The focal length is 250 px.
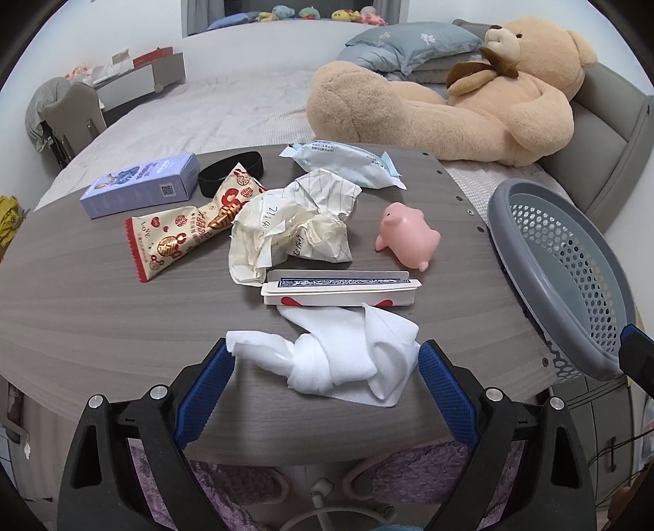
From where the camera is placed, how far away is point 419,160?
272 mm

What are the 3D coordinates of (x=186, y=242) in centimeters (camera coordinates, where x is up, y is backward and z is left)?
(2.1, -15.2, 9.6)

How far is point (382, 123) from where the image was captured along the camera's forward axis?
1.128 ft

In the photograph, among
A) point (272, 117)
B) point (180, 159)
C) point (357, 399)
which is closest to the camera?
point (357, 399)

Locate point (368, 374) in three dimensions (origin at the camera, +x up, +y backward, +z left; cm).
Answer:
(-4.5, -10.6, -1.8)

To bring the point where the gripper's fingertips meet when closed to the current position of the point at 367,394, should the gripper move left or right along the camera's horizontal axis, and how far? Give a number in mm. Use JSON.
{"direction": "right", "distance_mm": 21}

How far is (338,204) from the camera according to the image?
0.149 m

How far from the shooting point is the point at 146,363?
0.380ft

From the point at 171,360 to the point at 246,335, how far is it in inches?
2.55

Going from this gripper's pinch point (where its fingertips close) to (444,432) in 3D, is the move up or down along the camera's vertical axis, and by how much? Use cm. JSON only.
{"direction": "down", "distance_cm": 5.1}

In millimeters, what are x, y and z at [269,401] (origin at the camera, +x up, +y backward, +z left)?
(-65, -114, 30)

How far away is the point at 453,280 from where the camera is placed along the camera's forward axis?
0.166 meters

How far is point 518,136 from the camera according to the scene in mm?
386

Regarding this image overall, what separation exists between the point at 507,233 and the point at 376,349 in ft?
0.519

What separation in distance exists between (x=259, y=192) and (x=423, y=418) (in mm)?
187

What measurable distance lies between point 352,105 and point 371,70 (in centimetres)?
78.7

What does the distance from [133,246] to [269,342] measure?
0.426 ft

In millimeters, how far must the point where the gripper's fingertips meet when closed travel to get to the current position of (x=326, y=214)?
71

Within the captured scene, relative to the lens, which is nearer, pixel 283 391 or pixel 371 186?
pixel 283 391

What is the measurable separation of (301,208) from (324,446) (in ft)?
0.442

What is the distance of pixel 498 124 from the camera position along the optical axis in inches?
17.64

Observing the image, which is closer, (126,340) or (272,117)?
(126,340)

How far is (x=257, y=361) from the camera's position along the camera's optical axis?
0.101 m

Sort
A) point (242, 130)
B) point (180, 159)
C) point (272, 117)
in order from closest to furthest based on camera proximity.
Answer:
point (180, 159) < point (242, 130) < point (272, 117)

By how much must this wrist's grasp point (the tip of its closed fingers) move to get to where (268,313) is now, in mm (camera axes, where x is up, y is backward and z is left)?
(11, -13, 34)

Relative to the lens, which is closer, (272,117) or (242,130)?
(242,130)

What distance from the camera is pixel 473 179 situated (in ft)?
1.551
